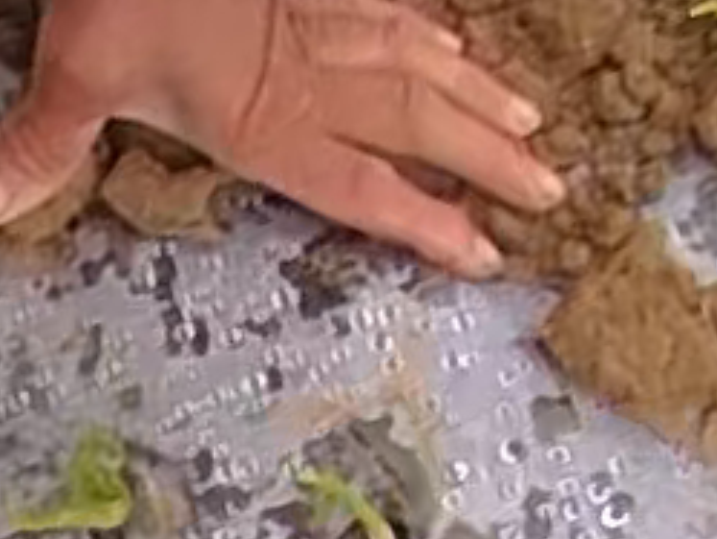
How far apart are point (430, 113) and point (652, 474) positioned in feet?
0.37

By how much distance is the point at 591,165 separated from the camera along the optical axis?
0.50 meters

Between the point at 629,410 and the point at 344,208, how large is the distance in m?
0.09

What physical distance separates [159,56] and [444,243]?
3.64 inches

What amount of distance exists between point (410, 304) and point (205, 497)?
0.245 feet

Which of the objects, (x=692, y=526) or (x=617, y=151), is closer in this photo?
(x=692, y=526)

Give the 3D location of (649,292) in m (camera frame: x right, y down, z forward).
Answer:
(0.077, 0.006, 0.467)

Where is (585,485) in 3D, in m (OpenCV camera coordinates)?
(0.056, 0.053, 0.436)

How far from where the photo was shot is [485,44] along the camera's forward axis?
523 millimetres

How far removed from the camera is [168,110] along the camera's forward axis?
458mm

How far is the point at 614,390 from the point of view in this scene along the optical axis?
449 mm

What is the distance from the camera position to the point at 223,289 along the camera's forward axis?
47.0 centimetres

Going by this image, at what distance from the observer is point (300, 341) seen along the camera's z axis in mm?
459

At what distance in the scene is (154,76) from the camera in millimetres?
443

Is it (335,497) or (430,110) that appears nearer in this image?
(335,497)

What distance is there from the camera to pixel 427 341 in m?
0.46

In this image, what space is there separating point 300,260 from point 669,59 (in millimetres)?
131

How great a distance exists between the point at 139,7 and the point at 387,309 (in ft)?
0.33

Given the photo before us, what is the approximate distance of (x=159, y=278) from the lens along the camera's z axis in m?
0.47

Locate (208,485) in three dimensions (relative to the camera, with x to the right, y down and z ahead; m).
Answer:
(-0.038, 0.055, 0.440)

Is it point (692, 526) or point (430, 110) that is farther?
point (430, 110)
